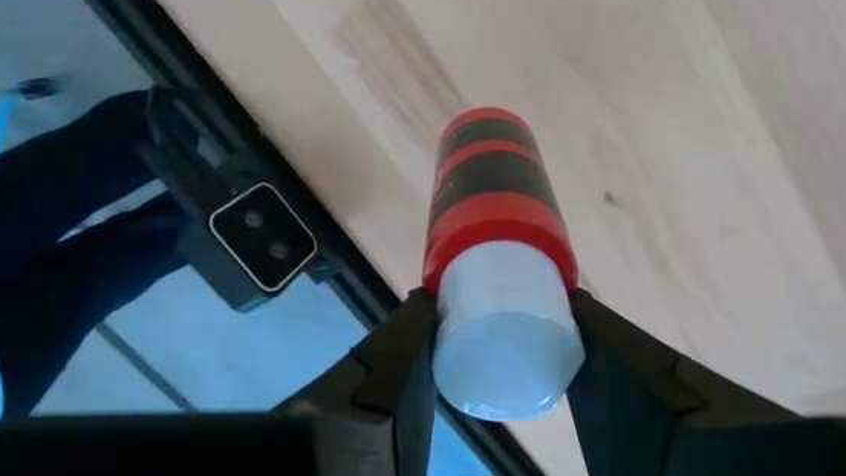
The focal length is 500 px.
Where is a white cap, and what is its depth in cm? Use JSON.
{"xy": [508, 358], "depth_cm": 8.8}
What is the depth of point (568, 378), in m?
0.089
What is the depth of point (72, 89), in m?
1.255
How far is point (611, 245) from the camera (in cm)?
22.9
